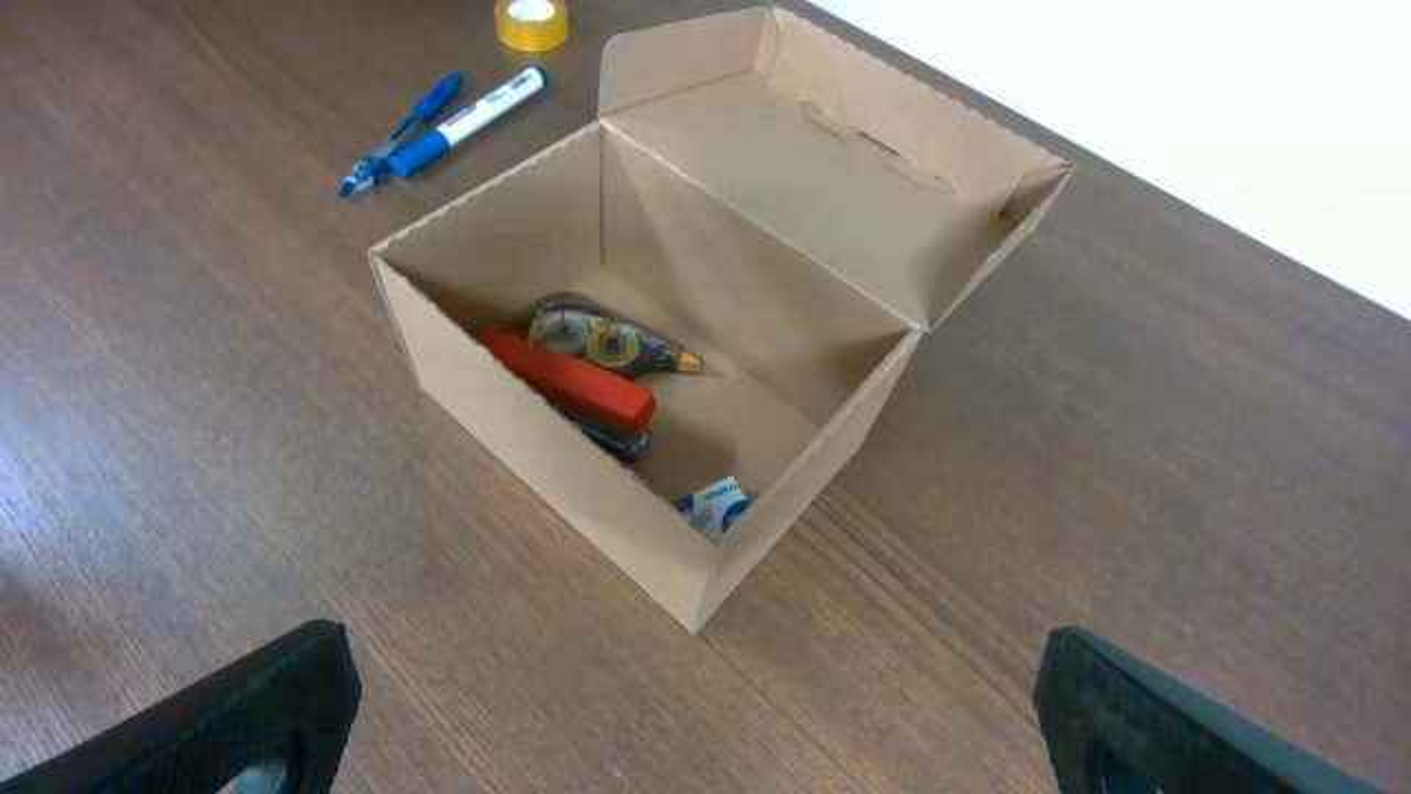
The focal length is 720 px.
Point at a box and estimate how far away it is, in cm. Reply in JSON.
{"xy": [781, 206], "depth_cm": 34.0}
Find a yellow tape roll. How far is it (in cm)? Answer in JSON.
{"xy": [521, 36], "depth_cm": 54.8}
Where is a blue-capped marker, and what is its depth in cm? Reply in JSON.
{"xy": [497, 102], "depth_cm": 49.4}
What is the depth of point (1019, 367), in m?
0.42
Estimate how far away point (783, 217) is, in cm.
33.5
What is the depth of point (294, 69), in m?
0.52
